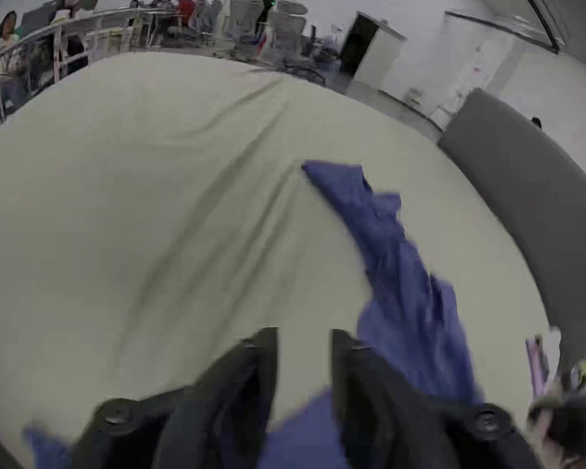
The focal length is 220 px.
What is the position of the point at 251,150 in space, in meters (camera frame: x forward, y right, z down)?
(0.397, -0.079, -0.156)

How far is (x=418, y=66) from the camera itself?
4.845 metres

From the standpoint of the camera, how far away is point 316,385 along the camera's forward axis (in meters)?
0.197

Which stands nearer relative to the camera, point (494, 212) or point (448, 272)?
point (448, 272)

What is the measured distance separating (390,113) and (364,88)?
177.9cm

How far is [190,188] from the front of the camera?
0.297 m

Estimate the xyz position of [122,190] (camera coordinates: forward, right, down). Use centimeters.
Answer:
(25.5, -24.3, -6.0)

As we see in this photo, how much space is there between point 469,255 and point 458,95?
798.9cm

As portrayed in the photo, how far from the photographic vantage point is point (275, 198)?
34.1 centimetres

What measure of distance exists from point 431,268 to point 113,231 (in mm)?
512

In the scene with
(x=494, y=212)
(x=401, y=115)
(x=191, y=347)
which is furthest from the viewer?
(x=401, y=115)

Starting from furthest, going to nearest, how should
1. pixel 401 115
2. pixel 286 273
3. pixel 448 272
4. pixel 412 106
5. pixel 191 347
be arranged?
pixel 412 106
pixel 401 115
pixel 448 272
pixel 286 273
pixel 191 347

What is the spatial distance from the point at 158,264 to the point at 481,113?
156.1cm

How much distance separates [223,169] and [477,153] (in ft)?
4.278

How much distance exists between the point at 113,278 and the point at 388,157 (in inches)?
28.23

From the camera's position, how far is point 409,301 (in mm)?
266

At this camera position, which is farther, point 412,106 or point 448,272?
point 412,106

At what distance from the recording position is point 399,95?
572.4cm

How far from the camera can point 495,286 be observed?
42.1 cm

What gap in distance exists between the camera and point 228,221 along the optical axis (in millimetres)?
286

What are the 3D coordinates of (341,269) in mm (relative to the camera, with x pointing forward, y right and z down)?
(300, 66, 49)

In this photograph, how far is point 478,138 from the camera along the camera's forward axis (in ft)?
2.902

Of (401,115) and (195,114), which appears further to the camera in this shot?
(401,115)
